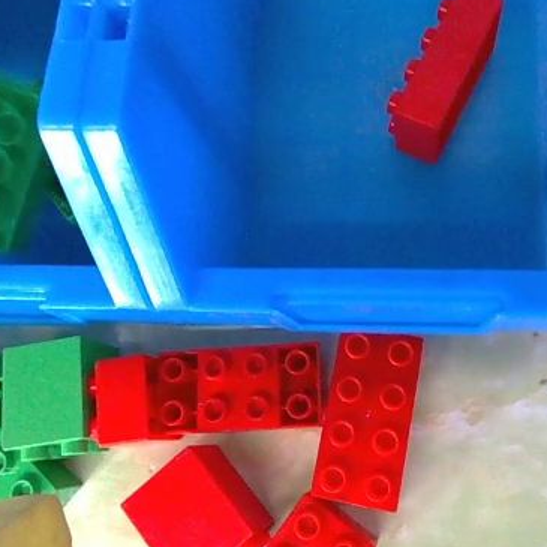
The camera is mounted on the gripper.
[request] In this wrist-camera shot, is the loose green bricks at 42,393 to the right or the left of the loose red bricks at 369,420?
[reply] left
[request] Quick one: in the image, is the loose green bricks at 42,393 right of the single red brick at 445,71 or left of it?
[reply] left
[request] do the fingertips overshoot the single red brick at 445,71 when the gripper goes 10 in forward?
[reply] yes
